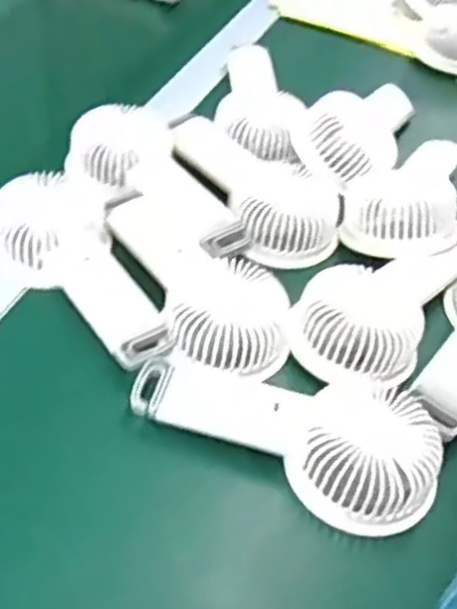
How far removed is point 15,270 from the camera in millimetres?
503

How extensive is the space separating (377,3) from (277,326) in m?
0.530

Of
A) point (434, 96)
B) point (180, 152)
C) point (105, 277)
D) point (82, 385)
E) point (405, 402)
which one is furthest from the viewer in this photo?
point (434, 96)

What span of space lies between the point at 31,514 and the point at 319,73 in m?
0.561

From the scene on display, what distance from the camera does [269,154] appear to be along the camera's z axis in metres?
0.603

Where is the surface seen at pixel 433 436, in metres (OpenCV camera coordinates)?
(0.118, 0.076, 0.431)

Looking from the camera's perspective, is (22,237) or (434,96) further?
(434,96)

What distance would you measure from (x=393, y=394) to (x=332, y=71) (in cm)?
48.2

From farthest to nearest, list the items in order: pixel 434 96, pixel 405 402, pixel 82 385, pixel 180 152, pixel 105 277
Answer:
pixel 434 96
pixel 180 152
pixel 82 385
pixel 105 277
pixel 405 402

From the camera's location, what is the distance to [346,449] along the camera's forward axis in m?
0.419

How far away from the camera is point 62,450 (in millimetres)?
530

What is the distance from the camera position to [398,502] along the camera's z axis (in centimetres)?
40.6

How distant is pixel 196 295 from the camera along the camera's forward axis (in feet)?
1.594

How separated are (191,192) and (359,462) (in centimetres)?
25.2

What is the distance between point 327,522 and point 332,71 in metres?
0.551

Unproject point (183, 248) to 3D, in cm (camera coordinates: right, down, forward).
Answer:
(-3.2, -3.9, 51.6)

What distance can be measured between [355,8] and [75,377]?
22.47 inches

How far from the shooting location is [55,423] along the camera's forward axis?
53.9 cm

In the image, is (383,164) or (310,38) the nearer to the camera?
(383,164)

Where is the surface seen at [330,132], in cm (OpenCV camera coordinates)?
(8.1, -13.7, 59.6)

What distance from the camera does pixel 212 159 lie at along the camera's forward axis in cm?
60.9

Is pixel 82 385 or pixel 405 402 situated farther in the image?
pixel 82 385

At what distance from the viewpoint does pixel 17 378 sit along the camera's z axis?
1.744 feet
